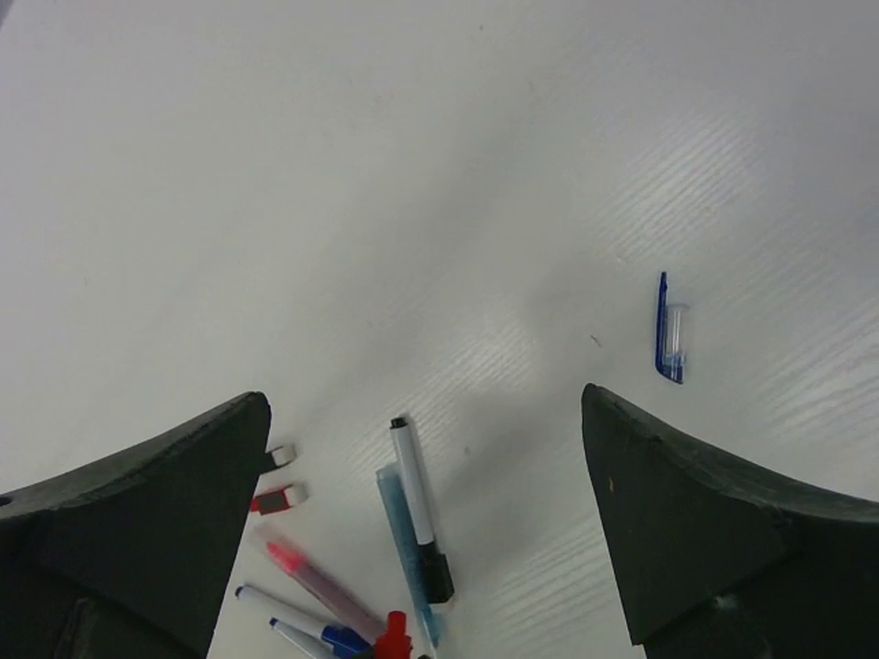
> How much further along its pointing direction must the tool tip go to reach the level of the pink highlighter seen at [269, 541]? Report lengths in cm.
4.0 cm forward.
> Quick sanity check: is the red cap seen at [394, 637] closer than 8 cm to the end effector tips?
No
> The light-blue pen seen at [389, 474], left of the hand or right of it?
Left.
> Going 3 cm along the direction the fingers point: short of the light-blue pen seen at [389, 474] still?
Yes
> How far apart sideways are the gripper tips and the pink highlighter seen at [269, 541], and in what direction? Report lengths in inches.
About 4.2 in to the left, I think.
